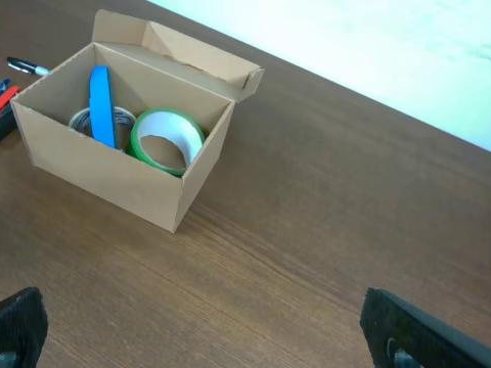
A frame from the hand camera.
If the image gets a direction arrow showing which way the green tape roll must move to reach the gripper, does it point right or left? right
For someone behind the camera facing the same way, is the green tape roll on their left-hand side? yes
